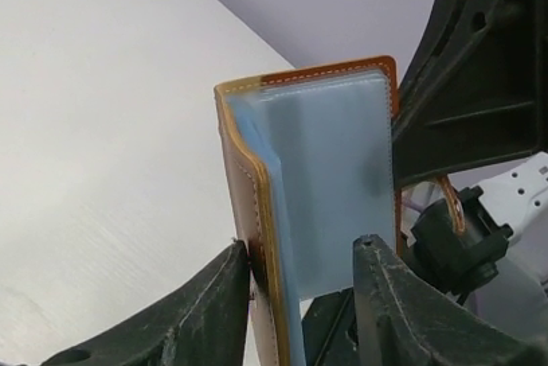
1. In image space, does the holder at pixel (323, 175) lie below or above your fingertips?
above
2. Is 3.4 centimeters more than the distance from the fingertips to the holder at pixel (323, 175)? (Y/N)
N
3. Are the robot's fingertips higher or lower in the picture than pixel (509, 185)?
lower
